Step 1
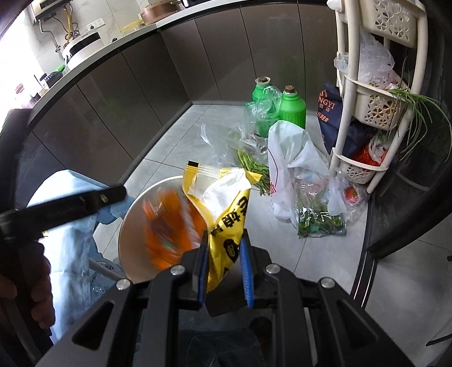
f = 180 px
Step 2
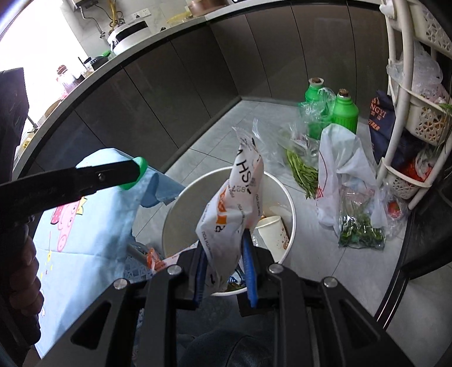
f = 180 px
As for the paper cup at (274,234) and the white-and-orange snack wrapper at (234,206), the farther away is the paper cup.
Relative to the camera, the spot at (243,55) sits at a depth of 100.2cm.
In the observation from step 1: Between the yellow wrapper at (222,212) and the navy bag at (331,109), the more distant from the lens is the navy bag.
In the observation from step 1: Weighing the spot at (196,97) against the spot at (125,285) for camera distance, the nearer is the spot at (125,285).
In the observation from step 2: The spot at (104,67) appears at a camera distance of 61.5cm.
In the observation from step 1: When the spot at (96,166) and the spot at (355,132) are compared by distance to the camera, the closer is the spot at (355,132).
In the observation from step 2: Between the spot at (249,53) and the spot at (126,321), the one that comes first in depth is the spot at (126,321).
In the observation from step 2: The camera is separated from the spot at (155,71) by 83.8cm.
